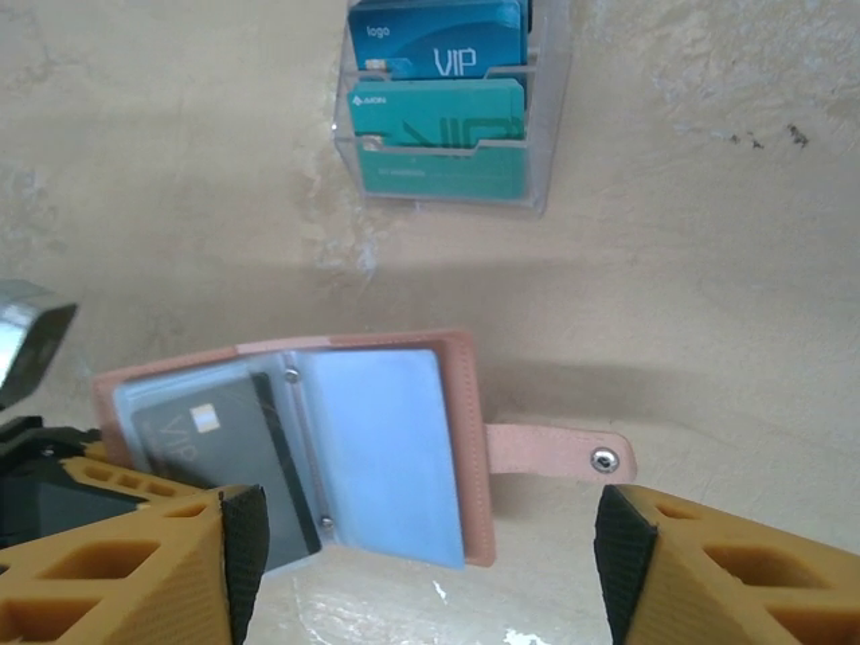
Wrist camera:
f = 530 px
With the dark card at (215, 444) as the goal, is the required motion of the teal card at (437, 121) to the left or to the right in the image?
Left.
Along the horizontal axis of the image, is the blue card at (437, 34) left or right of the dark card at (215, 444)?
Right.
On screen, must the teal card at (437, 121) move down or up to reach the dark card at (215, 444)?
Down.
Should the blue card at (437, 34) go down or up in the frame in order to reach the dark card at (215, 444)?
Down.
